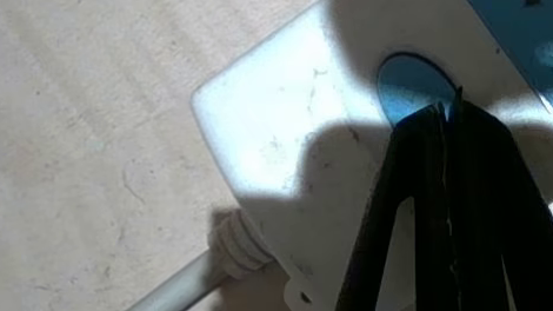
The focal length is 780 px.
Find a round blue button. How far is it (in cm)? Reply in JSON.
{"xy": [407, 81], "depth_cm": 14.4}
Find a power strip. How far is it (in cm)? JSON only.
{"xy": [286, 104], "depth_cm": 14.6}
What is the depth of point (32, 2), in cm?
19.9
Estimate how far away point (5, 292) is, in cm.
19.8
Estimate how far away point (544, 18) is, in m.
0.145
